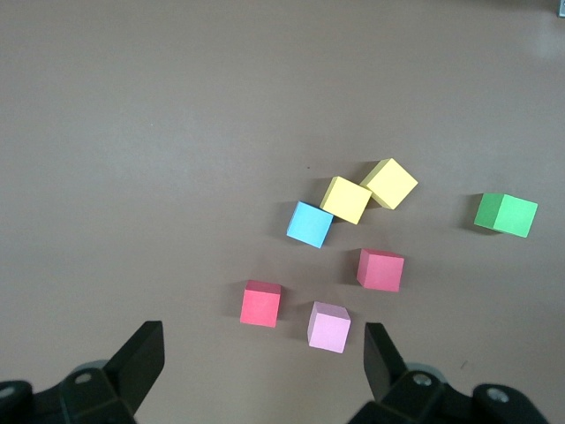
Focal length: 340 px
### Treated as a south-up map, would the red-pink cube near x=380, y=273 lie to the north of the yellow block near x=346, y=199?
yes

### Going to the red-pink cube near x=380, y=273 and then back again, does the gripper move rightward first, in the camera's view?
yes

